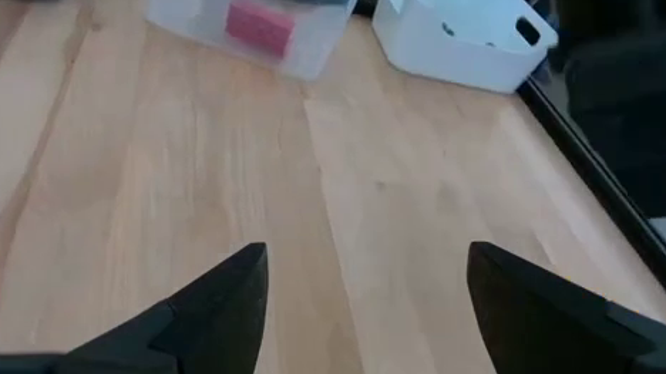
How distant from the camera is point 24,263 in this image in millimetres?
218

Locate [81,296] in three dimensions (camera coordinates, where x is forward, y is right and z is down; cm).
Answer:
(21.7, -12.0, 5.2)

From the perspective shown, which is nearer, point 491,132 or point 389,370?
point 389,370

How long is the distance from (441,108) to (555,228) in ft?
0.51

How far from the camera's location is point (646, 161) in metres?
0.20

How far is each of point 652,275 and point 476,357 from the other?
0.726 feet

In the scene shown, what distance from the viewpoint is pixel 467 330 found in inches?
11.10

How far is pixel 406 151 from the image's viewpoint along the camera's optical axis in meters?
0.39

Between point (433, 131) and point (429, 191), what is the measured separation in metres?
0.09

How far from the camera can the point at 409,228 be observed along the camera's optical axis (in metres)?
0.33

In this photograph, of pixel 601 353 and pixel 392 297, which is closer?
pixel 601 353

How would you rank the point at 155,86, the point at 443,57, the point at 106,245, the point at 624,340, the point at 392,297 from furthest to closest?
the point at 443,57 → the point at 155,86 → the point at 392,297 → the point at 106,245 → the point at 624,340

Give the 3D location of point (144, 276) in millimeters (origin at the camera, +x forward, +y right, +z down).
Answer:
(235, -97, 46)

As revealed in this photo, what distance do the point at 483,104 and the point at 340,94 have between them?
0.18 meters

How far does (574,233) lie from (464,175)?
0.10 m

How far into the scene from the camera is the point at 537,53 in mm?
502

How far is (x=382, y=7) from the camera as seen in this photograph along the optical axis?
51.8 centimetres

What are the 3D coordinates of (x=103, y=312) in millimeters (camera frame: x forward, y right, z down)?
(215, -109, 59)

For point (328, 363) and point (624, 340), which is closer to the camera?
point (624, 340)

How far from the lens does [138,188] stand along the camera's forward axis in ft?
0.89

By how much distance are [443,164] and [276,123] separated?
14.7 centimetres

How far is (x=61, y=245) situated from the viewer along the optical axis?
0.757 feet

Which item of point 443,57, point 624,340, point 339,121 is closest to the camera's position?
point 624,340
